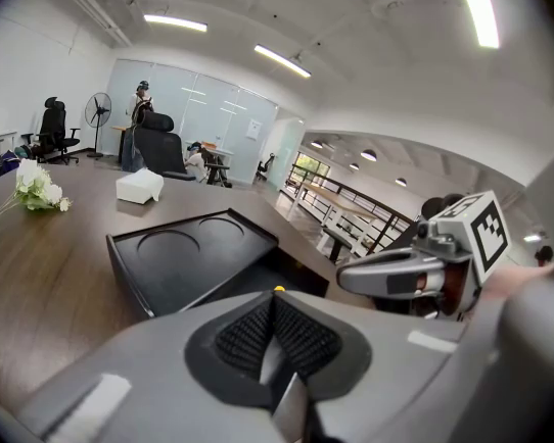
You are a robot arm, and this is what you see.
What's the distance from my viewpoint to the point at <275, 104>?
Approximately 3.25 m.

Tell me how far into the scene the point at <137, 205> sits, measured from the camera.
It's roughly 0.32 m from the lens.

Can you tell how much farther the camera is from the point at <384, 156> than from the point at <193, 305>?
by 3.45 m

